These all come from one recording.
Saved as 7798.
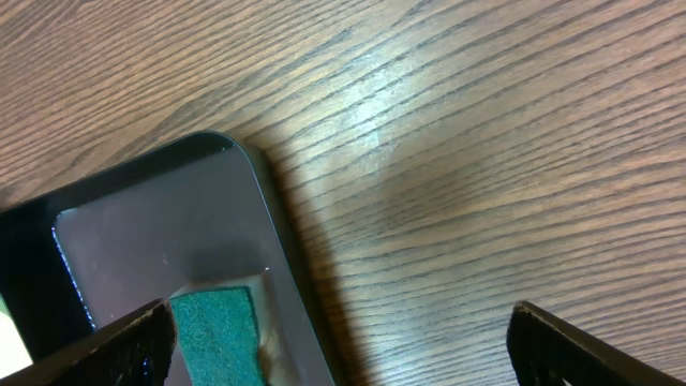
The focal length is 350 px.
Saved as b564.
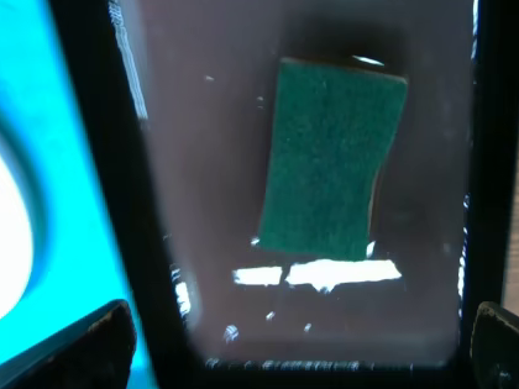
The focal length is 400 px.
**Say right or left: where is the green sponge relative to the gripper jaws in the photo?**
right

